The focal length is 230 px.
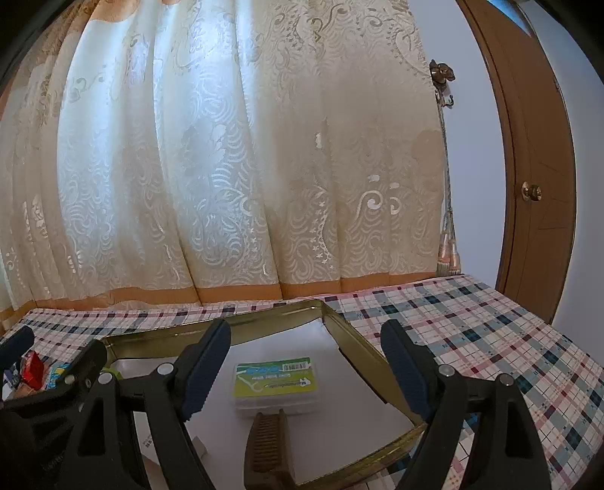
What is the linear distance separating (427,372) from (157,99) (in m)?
0.443

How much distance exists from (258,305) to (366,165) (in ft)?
0.913

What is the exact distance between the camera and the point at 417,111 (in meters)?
0.293

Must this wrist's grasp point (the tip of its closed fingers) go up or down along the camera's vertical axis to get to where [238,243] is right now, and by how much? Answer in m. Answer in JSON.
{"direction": "up", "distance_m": 0.062}

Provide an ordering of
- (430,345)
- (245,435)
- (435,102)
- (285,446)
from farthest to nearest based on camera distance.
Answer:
(435,102), (430,345), (245,435), (285,446)

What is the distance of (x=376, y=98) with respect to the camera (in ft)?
0.921

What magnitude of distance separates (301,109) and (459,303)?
0.393 metres

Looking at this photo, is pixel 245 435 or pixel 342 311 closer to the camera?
pixel 245 435

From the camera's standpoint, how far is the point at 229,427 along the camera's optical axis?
15.3cm

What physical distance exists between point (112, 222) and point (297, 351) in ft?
1.343

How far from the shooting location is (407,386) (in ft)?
0.244

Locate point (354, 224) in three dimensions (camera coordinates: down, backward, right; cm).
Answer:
(-5.5, -35.6, 7.8)

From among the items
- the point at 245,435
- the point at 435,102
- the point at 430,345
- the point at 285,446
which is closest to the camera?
the point at 285,446

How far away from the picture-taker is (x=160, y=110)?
25.5cm

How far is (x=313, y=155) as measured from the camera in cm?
31.4

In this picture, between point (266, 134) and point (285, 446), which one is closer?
point (285, 446)

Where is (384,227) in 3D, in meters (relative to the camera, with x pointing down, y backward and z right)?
(-0.054, -0.361, 0.130)

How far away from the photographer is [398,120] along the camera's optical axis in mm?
297

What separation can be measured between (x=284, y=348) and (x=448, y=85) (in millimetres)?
628

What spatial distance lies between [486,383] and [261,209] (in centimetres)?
33.1

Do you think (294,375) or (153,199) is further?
(153,199)

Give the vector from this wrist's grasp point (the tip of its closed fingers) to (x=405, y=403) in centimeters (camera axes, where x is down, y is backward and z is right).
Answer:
(7.9, -1.7, 7.9)

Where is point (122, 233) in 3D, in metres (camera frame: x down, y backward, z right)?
(-0.050, -0.328, -0.336)

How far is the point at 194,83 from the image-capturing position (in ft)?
0.793

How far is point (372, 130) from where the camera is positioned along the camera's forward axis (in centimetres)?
30.0

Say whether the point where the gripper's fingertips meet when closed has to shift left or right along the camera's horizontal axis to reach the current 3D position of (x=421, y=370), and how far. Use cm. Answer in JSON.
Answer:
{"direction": "right", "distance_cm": 4.2}

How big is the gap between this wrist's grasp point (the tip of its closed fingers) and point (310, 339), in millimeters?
146
